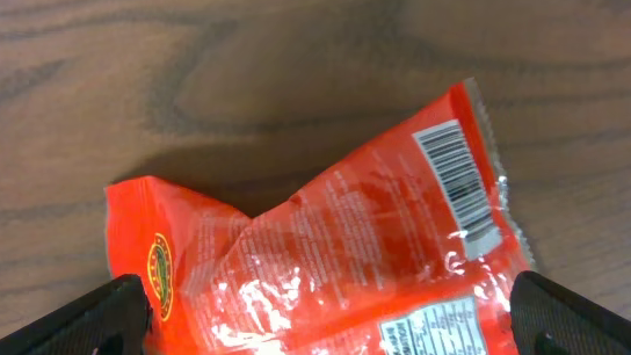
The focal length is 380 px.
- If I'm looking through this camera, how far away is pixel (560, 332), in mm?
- Around 73 millimeters
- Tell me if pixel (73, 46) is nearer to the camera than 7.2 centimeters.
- No
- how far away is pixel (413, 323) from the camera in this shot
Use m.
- Around 0.118 meters
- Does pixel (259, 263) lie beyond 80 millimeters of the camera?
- Yes
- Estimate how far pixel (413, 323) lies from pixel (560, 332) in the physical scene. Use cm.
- Around 5.1 centimeters
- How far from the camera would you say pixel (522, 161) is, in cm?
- Around 15.1 centimeters
